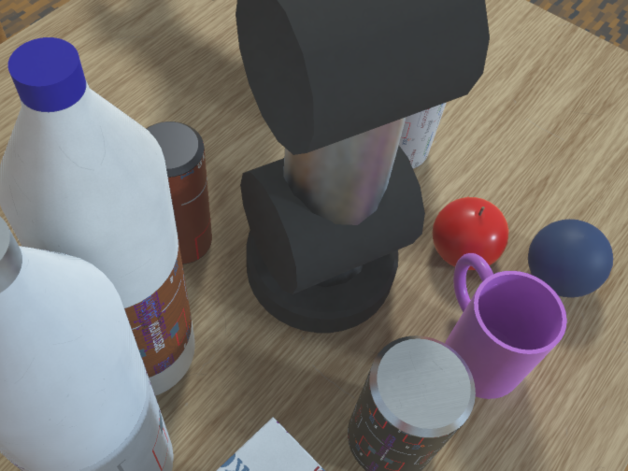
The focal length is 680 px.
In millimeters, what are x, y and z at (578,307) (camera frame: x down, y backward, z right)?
(63, -601, 229)

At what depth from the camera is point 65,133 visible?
0.988 feet

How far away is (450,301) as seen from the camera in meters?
0.594

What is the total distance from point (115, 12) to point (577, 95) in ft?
1.703

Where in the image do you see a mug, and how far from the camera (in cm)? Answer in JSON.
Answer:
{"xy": [508, 319], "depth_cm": 55.7}

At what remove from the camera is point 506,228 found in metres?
0.580

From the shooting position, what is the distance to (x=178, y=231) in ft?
1.779

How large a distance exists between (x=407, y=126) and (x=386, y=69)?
26.6 centimetres

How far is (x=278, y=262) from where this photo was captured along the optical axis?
510 mm

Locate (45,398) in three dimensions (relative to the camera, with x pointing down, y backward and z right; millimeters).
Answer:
(68, -275, -112)

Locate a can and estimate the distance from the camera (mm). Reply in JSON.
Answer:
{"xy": [410, 405], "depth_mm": 414}

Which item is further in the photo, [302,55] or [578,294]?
[578,294]

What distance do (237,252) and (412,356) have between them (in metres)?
0.224

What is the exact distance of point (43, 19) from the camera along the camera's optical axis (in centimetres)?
74.5

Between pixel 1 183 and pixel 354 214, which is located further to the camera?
pixel 354 214

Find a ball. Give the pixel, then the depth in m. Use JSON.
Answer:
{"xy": [571, 257], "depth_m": 0.556}

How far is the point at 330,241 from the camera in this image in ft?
1.561

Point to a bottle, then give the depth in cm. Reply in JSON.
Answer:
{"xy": [97, 199], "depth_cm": 32.1}

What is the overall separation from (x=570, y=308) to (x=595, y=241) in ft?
0.235

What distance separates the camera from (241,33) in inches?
15.54
